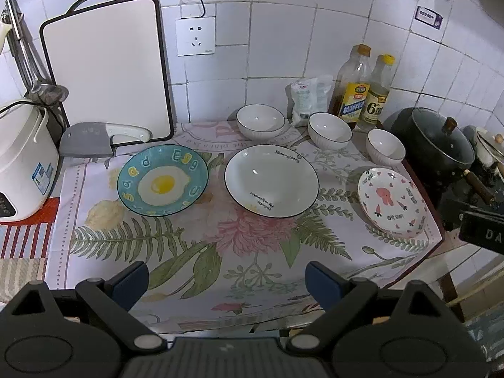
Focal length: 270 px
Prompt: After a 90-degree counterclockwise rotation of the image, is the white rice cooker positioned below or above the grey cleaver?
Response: below

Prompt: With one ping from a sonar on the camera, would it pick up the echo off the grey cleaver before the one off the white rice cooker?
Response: no

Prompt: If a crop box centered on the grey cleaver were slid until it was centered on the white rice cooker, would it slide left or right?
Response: left

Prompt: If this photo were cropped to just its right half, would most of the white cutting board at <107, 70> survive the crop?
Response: no

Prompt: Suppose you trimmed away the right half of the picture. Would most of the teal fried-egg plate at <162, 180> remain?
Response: yes

